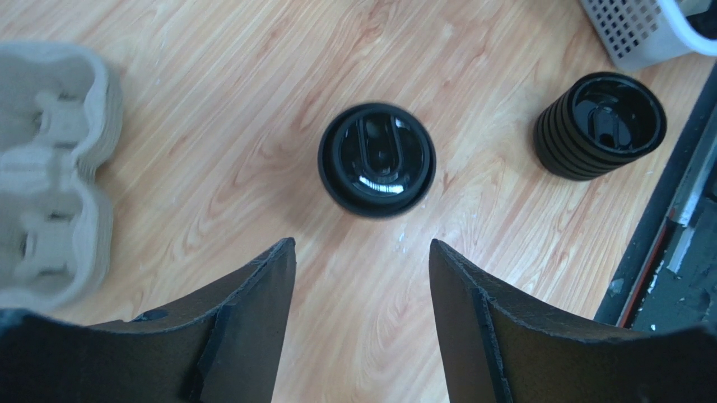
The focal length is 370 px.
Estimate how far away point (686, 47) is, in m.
0.340
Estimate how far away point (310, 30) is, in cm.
39.2
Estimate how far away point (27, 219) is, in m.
0.301
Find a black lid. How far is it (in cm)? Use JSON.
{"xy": [377, 153], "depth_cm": 25.7}
